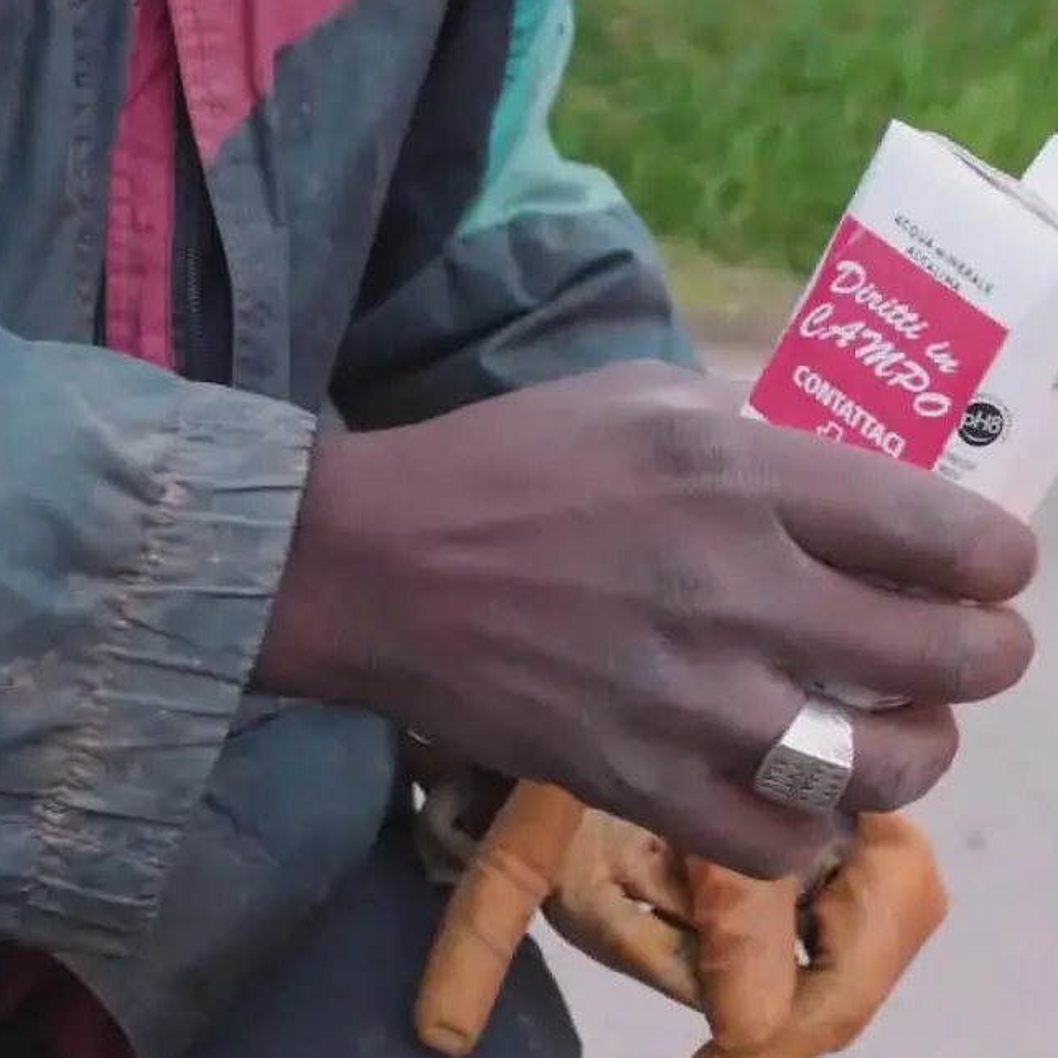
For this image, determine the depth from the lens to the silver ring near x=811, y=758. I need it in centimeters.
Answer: I'd say 81 centimeters.
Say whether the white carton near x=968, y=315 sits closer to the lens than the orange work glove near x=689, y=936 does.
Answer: Yes.
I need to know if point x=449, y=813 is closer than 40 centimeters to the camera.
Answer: No.
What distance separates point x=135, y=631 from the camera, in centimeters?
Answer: Its depth is about 79 centimeters.
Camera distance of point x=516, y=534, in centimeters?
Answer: The camera is 80 centimeters from point x=516, y=534.
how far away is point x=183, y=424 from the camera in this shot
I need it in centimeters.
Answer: Somewhere near 79 centimeters.
